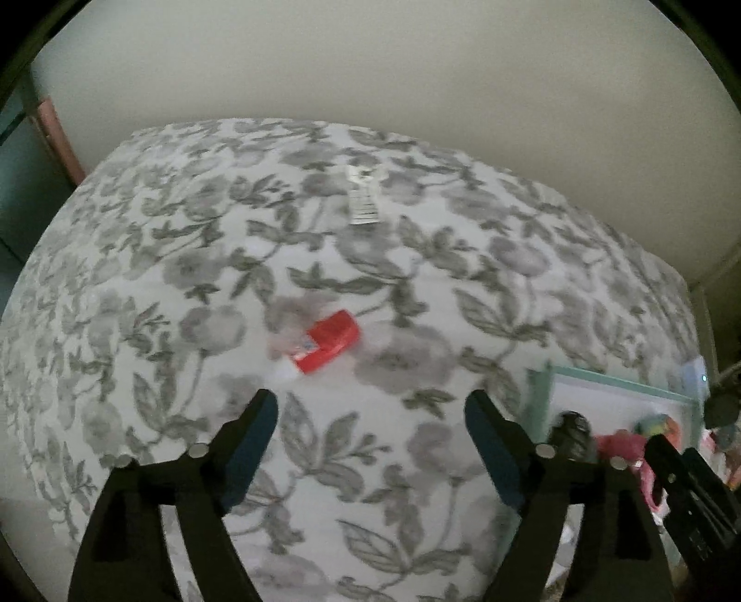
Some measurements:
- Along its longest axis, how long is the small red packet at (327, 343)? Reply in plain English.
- I'd guess 2.0 inches.
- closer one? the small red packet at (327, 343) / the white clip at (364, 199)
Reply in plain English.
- Pretty sure it's the small red packet.
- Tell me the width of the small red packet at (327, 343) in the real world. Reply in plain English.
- Just about 1.1 inches.
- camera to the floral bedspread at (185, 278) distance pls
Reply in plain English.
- Estimated at 9.1 inches.
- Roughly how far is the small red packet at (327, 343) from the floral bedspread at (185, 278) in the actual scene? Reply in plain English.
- roughly 6.4 inches
